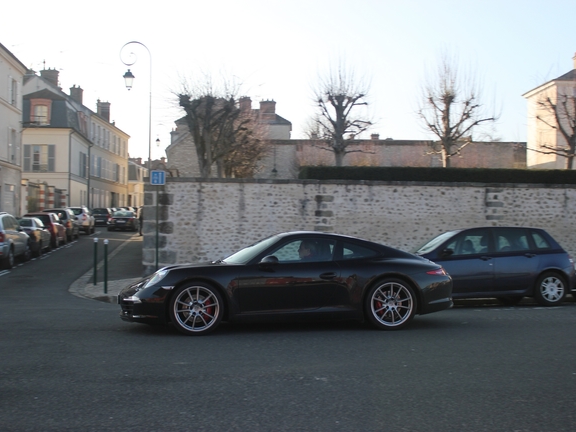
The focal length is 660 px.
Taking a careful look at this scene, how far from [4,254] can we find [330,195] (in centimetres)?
977

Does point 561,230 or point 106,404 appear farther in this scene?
point 561,230

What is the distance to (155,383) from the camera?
18.7 feet

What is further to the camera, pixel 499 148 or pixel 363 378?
pixel 499 148

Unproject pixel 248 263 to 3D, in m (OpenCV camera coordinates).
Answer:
(-0.49, 0.59, 8.24)

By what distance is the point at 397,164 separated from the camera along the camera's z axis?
1916 inches

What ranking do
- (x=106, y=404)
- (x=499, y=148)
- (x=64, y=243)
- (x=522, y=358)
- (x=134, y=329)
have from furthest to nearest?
(x=499, y=148) → (x=64, y=243) → (x=134, y=329) → (x=522, y=358) → (x=106, y=404)

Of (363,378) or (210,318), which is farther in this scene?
(210,318)

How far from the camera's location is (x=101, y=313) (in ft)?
34.1

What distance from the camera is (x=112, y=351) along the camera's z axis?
7052 mm

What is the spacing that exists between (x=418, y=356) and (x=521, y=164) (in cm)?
4456

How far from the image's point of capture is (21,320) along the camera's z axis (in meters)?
9.35

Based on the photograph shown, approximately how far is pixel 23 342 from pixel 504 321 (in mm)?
6471

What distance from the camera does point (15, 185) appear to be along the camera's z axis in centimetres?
3843

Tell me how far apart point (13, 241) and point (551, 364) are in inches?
695

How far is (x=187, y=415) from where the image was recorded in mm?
4816

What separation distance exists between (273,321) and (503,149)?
44.0 m

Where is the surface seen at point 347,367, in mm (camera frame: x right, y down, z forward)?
(574, 1463, 6379)

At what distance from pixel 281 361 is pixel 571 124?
27.2m

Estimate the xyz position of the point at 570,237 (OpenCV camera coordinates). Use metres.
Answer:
(8.55, 0.65, 20.07)

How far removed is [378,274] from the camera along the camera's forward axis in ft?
27.7

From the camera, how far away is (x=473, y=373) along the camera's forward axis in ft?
20.4

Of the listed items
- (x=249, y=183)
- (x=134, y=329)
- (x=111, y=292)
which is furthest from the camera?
(x=249, y=183)
